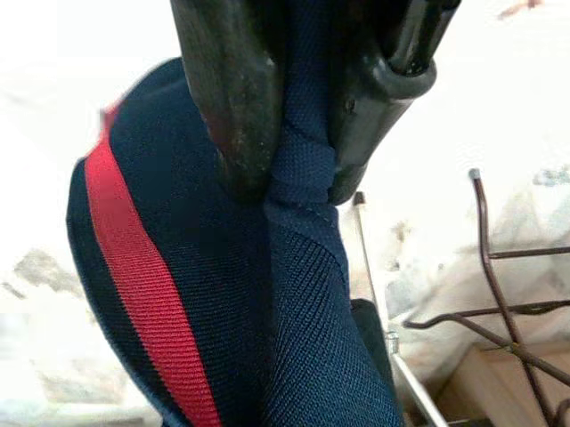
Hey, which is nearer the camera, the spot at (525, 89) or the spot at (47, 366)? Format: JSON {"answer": "spot at (525, 89)"}
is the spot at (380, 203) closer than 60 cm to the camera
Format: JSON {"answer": false}
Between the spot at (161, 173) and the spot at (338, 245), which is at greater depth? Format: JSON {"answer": "spot at (161, 173)"}
